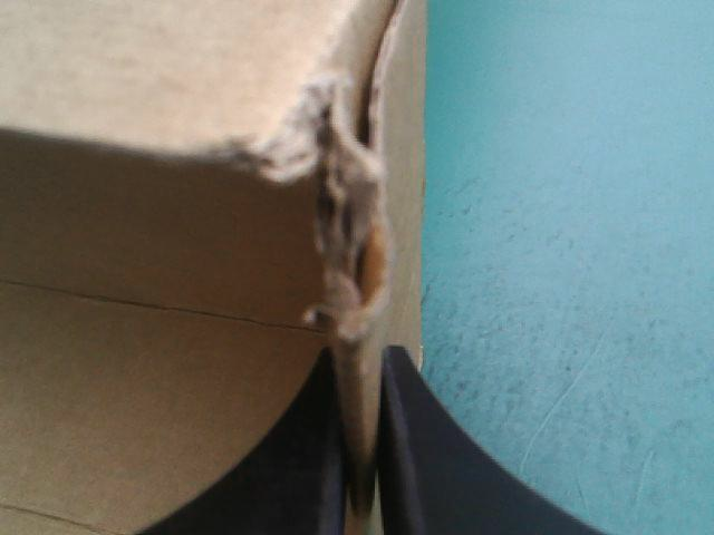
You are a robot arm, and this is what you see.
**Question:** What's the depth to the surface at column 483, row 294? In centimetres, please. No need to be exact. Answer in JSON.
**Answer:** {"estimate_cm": 30}

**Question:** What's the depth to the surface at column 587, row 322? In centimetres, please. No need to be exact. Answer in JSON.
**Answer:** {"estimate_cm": 28}

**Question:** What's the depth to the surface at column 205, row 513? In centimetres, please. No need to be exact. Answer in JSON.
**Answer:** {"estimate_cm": 6}

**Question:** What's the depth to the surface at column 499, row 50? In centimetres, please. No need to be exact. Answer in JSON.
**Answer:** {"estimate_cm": 38}

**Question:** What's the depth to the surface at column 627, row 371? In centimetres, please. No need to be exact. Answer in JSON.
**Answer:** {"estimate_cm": 27}

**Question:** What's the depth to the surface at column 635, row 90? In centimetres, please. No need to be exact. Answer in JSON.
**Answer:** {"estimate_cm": 35}

